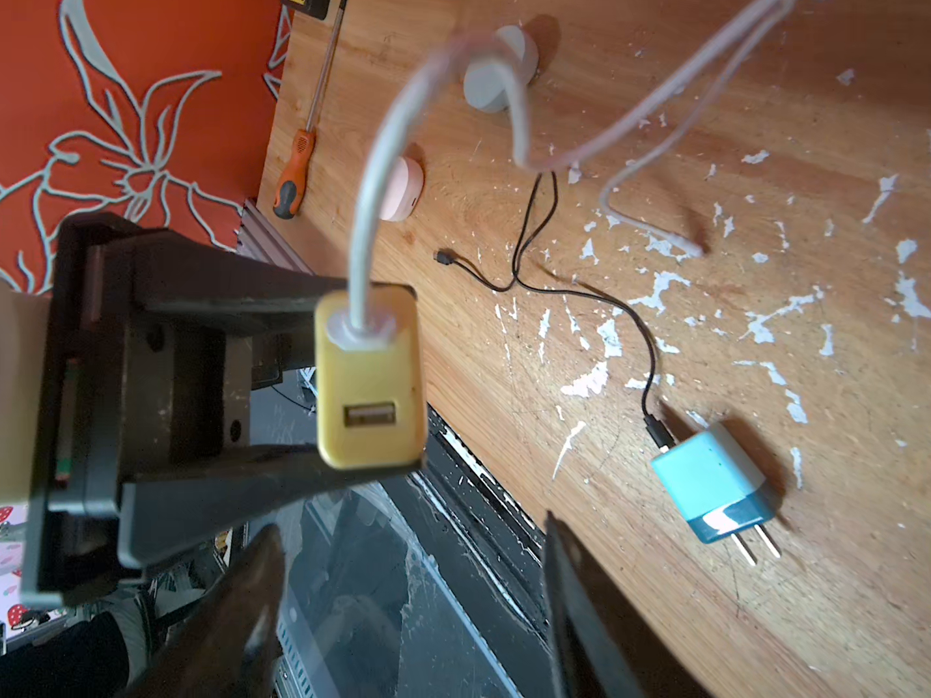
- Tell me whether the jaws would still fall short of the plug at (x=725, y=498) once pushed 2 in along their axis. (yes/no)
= yes
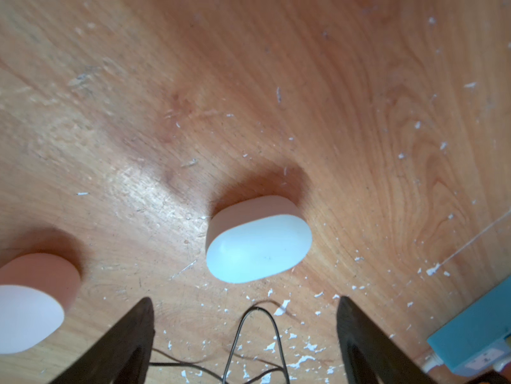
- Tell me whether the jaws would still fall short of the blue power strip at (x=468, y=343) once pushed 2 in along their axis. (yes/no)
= yes
